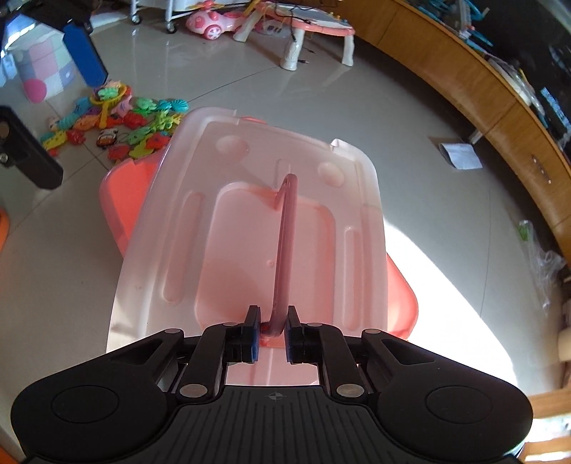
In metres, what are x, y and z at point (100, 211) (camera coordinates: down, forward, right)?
(-0.057, 0.337, -0.255)

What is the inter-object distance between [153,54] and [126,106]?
0.285 m

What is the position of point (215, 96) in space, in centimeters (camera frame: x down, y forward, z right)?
(-33.4, 50.3, -12.3)

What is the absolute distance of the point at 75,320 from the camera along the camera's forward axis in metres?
0.269

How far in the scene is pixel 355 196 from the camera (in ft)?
0.638

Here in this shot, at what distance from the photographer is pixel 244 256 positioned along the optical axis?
0.525 ft

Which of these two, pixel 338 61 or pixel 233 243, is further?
pixel 338 61

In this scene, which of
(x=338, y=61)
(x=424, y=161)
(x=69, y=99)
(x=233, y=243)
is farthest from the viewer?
(x=338, y=61)

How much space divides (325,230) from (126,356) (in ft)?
0.478

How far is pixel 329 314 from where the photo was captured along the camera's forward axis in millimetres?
158

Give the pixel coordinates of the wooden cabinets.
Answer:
(500, 118)

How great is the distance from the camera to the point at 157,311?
0.129m

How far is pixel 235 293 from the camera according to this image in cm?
15.0

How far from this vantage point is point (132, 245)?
133mm

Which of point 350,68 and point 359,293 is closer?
point 359,293

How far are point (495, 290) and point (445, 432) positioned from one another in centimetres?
73.0

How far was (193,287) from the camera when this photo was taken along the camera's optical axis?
142 millimetres

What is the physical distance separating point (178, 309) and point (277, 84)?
640 mm
